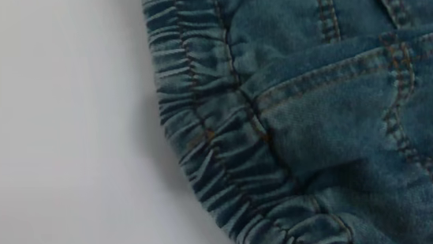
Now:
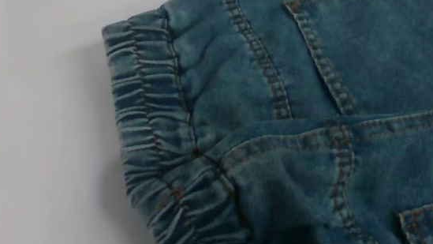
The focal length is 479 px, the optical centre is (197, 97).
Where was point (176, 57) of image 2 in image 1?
out of view
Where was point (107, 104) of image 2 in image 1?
[139, 26]
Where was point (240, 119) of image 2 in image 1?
[282, 33]
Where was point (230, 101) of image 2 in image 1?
[271, 14]
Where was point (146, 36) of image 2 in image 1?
out of view
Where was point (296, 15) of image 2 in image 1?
out of view
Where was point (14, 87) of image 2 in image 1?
[42, 9]
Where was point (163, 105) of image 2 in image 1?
[199, 21]
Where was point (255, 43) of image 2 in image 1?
out of view
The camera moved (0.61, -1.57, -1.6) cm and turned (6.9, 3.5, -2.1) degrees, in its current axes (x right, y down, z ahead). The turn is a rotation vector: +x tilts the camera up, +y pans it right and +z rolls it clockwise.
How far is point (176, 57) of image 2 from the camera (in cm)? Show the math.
In image 1: out of view, so can't triangulate
Depth by eye: about 31.3 cm
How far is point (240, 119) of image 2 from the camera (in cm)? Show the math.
In image 1: (282, 33)
Lens distortion: small
Corrected for the turn = (282, 33) rotated by (-6.9, -3.5, 2.1) degrees = (253, 94)
Parallax in y = 94 - 119 = -25 px
Pixels from centre = 94 - 97 = -3 px
Depth = (focal length * move down - pixels from centre * move ahead) / parallax = (479 * (-1.57) - (-3) * (-1.6)) / (-25) = (-752.03 - 4.8) / (-25) = -756.83 / (-25) = 30.3 cm
